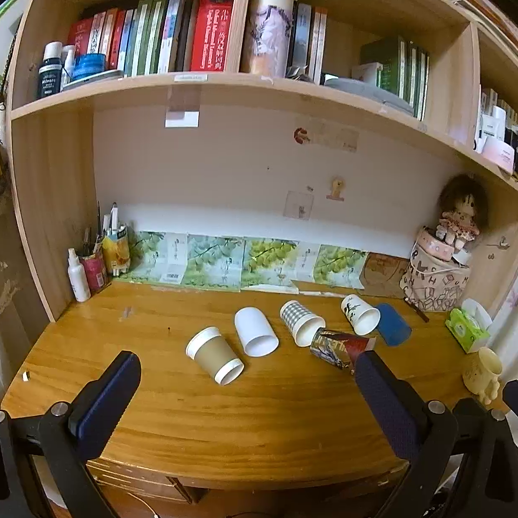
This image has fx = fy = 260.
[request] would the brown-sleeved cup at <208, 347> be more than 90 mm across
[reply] no
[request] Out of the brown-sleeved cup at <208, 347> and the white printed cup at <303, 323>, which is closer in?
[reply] the brown-sleeved cup
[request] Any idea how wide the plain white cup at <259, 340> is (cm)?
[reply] roughly 6.2 cm
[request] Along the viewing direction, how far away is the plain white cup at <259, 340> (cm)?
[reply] roughly 46.9 cm
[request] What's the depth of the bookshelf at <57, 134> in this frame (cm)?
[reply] roughly 36.7 cm
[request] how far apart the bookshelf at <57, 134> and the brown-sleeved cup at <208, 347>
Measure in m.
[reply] roughly 0.535 m
